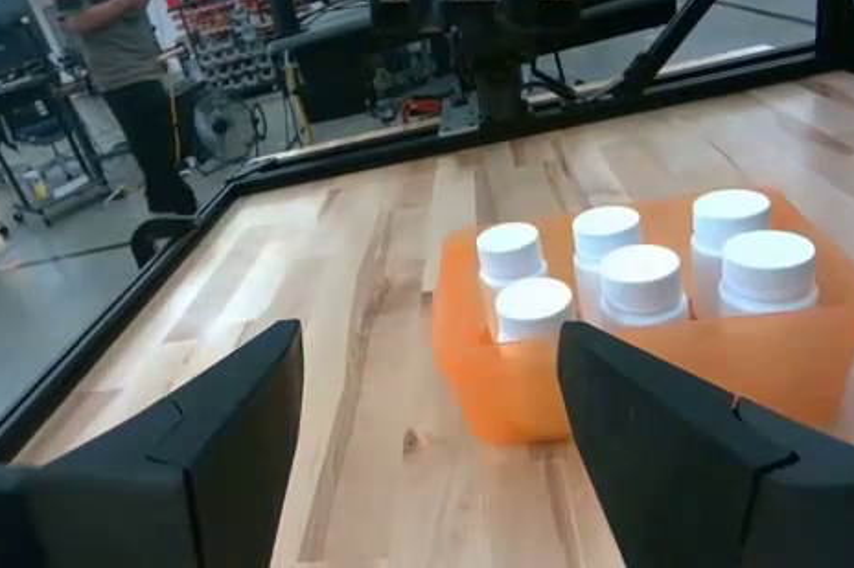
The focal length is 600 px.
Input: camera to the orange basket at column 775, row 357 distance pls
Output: ~23.8 cm.
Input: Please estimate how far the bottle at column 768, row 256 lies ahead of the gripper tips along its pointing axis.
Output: ~13.2 cm.
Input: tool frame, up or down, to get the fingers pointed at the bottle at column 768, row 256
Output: Down.
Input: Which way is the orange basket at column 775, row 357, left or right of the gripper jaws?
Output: Right.
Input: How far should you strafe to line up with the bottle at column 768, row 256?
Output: Right by 15.0 cm.
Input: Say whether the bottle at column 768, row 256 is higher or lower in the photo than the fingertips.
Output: Higher.
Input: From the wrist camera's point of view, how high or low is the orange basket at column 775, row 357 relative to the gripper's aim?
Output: Down by 6.9 cm.
